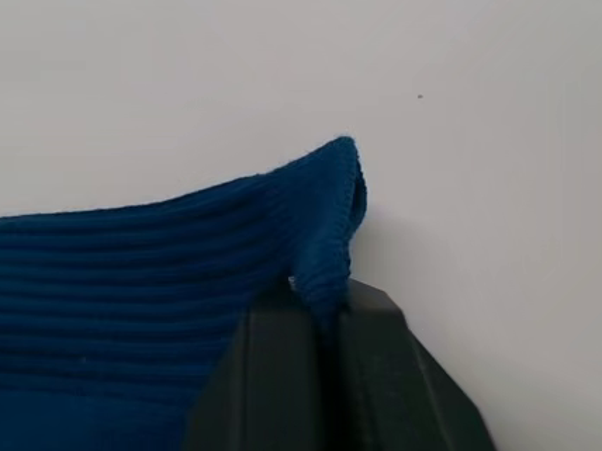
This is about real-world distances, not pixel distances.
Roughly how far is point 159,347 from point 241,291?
0.018 metres

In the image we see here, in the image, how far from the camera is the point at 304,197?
0.336ft

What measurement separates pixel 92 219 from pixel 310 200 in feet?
0.144

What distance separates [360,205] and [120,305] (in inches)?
1.92

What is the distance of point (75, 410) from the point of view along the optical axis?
0.307ft

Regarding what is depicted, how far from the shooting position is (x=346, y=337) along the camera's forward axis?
67mm

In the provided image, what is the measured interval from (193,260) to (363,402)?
52mm

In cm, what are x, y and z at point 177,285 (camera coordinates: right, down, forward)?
(-2.3, 1.1, 10.2)

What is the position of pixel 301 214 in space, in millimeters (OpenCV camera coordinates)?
(0, -2, 102)

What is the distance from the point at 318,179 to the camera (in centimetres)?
10.3

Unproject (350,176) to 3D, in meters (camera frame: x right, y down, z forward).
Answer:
(0.009, -0.009, 0.101)

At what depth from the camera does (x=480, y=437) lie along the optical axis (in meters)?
0.061

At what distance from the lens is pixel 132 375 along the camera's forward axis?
0.097 metres

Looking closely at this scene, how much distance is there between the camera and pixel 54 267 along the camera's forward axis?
0.105m

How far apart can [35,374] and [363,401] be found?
0.067 meters

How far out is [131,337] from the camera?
9.9 cm

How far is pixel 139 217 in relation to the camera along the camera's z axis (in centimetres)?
10.6
